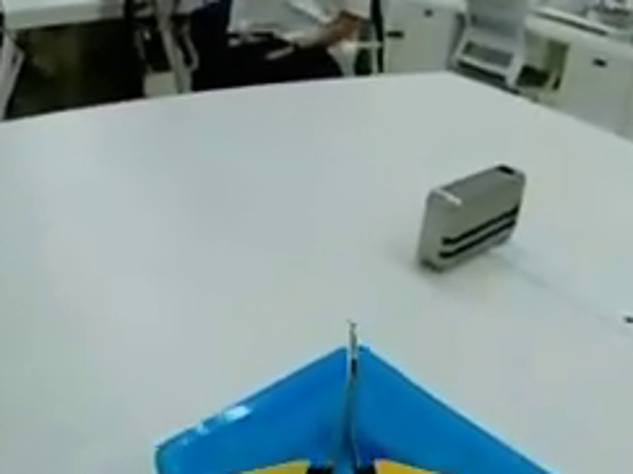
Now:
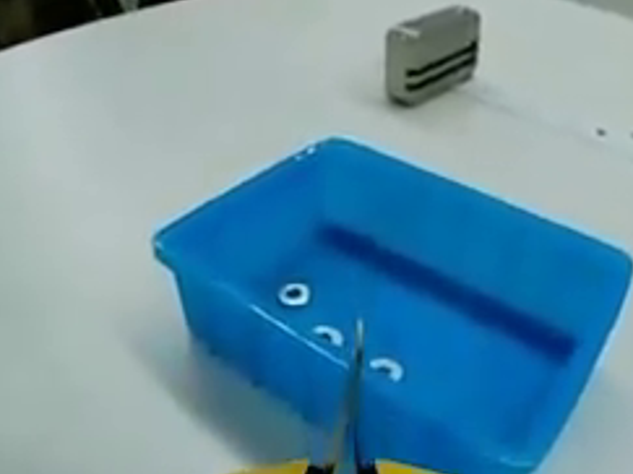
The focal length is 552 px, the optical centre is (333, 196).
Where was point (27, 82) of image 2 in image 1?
[56, 164]
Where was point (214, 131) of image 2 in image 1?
[237, 273]
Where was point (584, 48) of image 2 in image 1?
[625, 201]
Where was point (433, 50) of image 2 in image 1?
[472, 218]
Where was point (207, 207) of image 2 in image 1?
[214, 415]
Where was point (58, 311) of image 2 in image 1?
[57, 463]
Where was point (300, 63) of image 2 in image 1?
[335, 197]
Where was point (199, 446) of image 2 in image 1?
out of view
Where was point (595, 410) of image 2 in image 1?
out of view
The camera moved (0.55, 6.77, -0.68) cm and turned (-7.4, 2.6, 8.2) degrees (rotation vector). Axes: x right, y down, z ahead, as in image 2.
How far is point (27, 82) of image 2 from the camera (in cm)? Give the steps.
Same point in image 1: (56, 164)
Lens distortion: too large to triangulate
Estimated depth ≈ 52.9 cm
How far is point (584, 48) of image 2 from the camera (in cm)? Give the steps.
Same point in image 1: (625, 201)
Lens distortion: too large to triangulate
Estimated depth ≈ 65.2 cm
